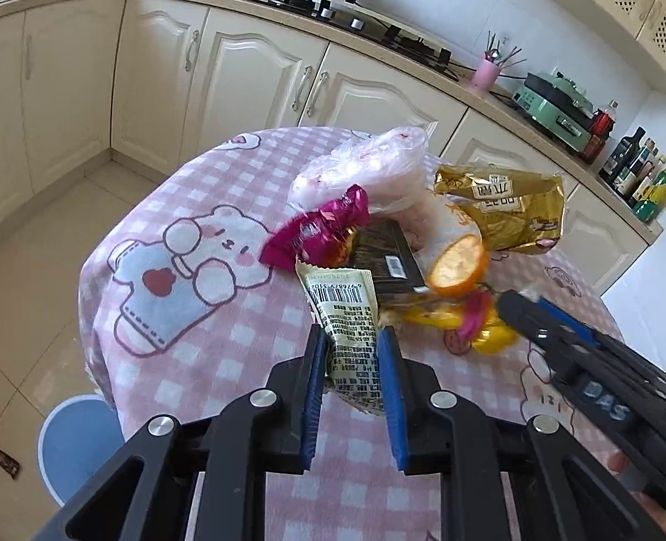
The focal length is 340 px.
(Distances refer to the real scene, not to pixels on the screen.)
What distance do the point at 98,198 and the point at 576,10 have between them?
6.601 ft

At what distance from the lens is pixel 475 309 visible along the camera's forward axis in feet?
0.637

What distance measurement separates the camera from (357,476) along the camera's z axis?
144 millimetres

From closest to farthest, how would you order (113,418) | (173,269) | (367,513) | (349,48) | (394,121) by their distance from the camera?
(367,513) < (173,269) < (113,418) < (349,48) < (394,121)

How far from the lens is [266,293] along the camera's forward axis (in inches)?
8.06

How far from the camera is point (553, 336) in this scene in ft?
0.440

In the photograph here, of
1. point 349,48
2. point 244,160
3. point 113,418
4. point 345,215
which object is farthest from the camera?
point 349,48

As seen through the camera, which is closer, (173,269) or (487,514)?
(487,514)

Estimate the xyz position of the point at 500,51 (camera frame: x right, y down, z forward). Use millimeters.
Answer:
(657, -862, 1009)

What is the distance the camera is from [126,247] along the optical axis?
0.608 ft

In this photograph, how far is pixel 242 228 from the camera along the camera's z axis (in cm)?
23.4

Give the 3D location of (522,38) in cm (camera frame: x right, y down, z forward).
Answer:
(75.4, -92.6, 95.8)

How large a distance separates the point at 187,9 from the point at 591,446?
1.293 m

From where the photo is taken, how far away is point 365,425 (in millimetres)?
166

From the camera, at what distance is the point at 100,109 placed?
0.981 m

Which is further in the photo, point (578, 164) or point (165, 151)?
point (165, 151)

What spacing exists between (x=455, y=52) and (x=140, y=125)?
1.289 meters

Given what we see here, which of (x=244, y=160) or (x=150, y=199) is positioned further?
(x=244, y=160)

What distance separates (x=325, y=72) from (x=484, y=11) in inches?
31.41

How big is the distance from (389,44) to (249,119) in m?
0.493

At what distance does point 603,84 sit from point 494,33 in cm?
54.8

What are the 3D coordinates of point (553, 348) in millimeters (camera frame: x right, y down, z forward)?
(100, 38, 128)

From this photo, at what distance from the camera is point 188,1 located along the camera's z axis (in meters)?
0.720
